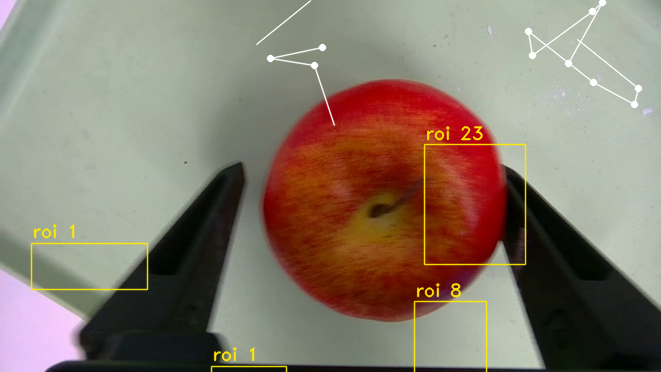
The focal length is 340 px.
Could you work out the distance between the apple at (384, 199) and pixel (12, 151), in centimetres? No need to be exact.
18
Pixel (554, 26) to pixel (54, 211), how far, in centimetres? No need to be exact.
25
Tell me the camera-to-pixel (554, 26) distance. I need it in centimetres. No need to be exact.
15
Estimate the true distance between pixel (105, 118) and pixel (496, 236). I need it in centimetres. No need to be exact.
17
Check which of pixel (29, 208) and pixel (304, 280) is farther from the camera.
pixel (29, 208)
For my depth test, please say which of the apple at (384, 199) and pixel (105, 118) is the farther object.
pixel (105, 118)
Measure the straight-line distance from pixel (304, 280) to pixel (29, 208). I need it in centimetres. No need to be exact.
16
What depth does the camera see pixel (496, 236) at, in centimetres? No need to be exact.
9
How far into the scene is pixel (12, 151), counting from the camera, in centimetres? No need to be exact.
16
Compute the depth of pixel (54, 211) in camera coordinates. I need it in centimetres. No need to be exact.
16
